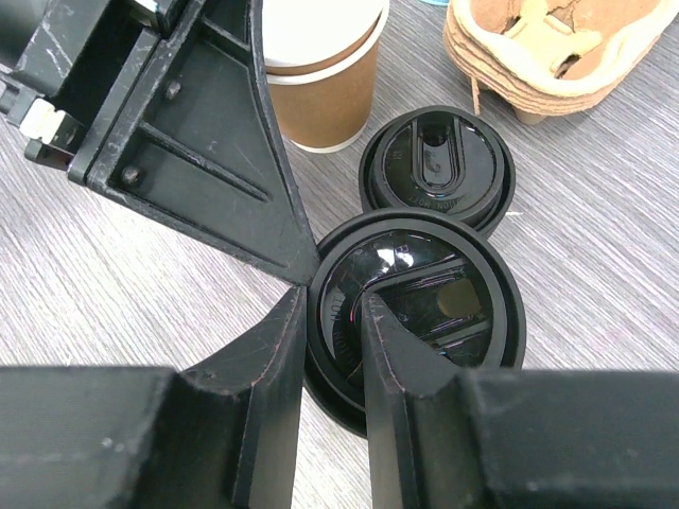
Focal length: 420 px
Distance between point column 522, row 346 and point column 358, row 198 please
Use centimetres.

15.1 cm.

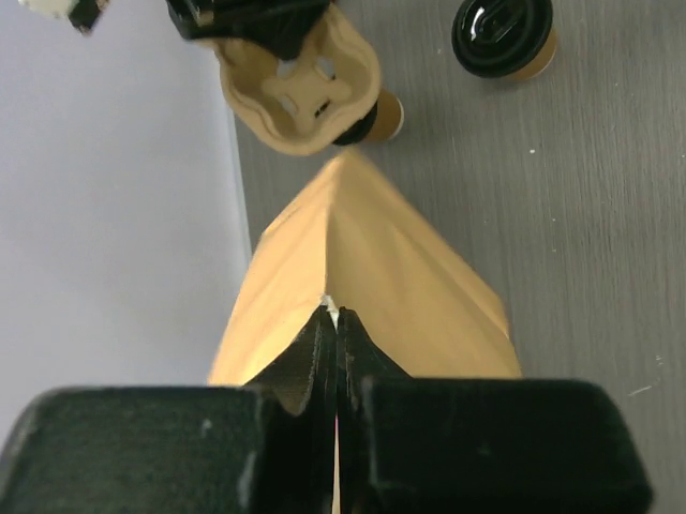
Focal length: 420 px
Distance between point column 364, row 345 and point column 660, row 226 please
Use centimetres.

43.8 cm.

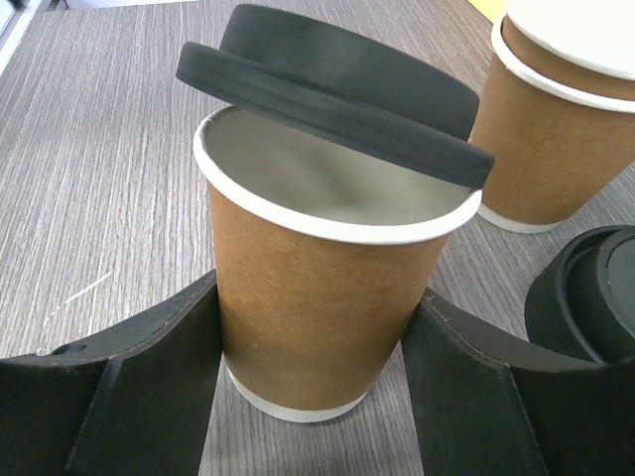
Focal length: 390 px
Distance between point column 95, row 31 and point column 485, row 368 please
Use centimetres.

41.5 cm.

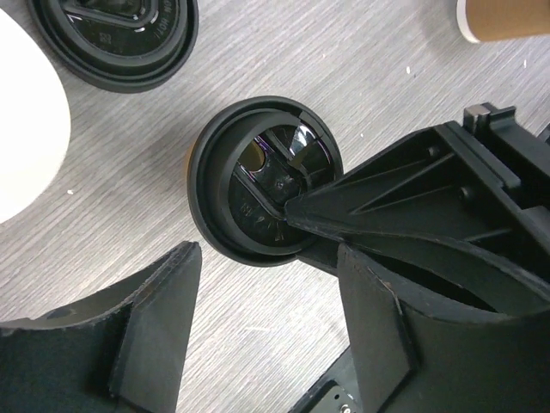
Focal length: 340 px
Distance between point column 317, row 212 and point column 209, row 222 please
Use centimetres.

5.1 cm.

